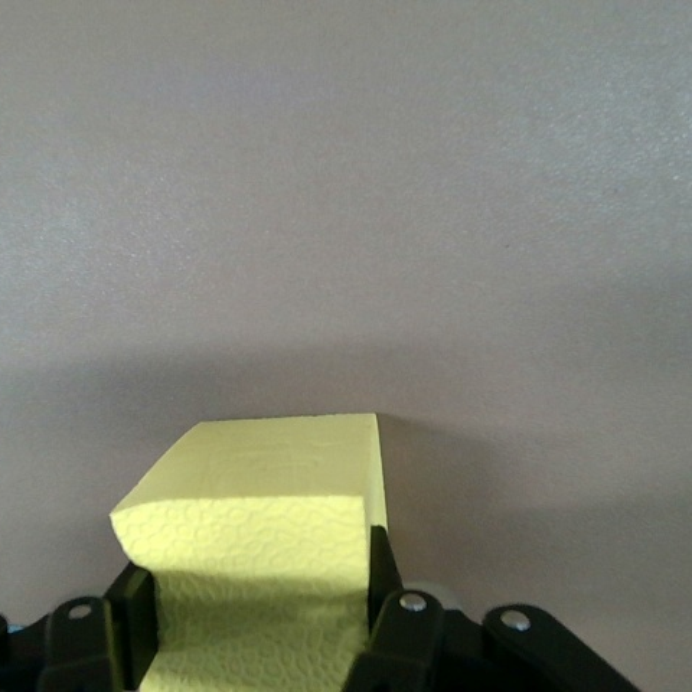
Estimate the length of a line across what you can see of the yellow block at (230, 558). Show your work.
Physical span ≈ 5.1 cm
Endpoints: (138, 564), (368, 551)
Apparent span = √((368 − 138)² + (564 − 551)²) = 230 px
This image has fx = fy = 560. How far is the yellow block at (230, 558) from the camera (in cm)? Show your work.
Distance = focal length × physical span / apparent span = 560 × 5.1 / 230 = 12.4 cm
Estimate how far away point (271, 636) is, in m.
0.12
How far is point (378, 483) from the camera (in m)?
0.16
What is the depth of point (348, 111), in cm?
16.6
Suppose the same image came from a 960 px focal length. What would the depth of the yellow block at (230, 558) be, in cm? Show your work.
Distance = focal length × physical span / apparent span = 960 × 5.1 / 230 = 21.3 cm
